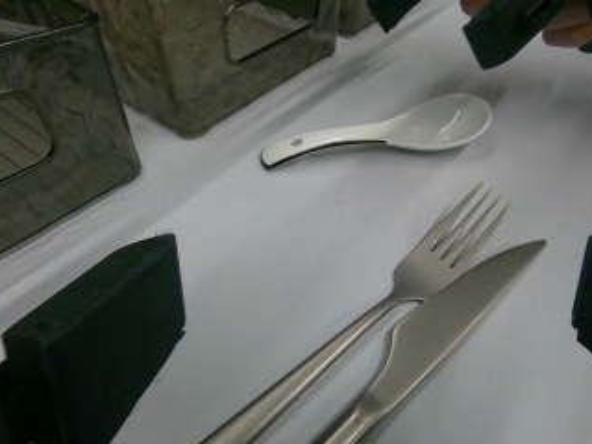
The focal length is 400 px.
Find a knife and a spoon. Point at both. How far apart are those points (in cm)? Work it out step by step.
Knife: at (430, 330), depth ≈ 15.9 cm
Spoon: at (444, 123), depth ≈ 24.1 cm
Offset across the image ≈ 10.6 cm
Depth offset = 24.1 - 15.9 = 8.2 cm
Distance = √(offset across the image² + depth offset²) = √(10.6² + 8.2²) = 13.4 cm
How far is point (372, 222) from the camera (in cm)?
19.7
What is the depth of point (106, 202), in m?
0.191
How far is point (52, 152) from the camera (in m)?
0.159
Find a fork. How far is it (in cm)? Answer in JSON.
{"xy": [441, 258], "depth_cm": 18.5}
